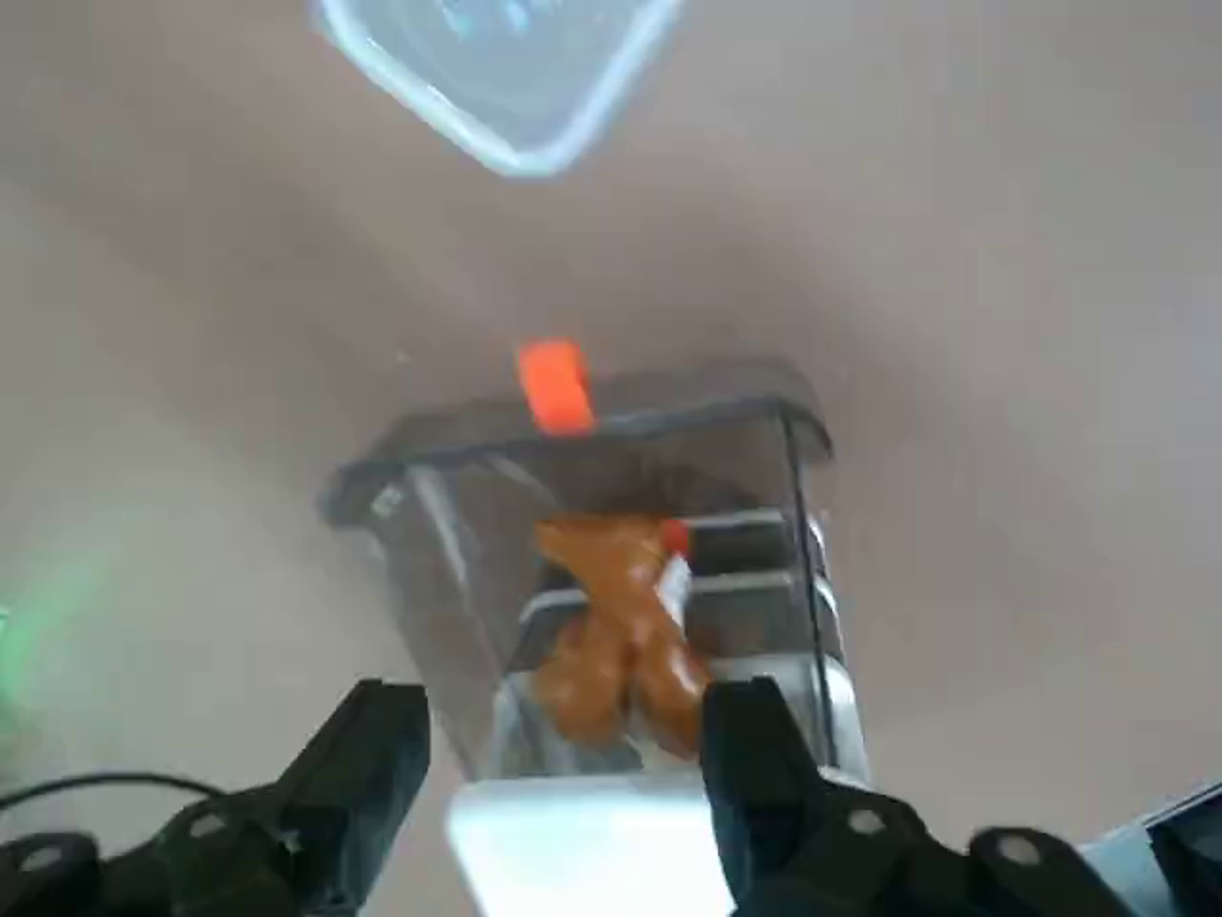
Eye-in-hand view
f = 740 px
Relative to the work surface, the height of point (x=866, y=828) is 9 inches.
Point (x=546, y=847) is 6 inches above the work surface.
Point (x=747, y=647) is 3 inches above the work surface.
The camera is 12 inches above the work surface.
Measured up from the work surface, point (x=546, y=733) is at 5 inches.
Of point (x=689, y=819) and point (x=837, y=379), point (x=689, y=819) is higher.
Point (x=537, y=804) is 6 inches above the work surface.
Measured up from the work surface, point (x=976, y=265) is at 0 inches.
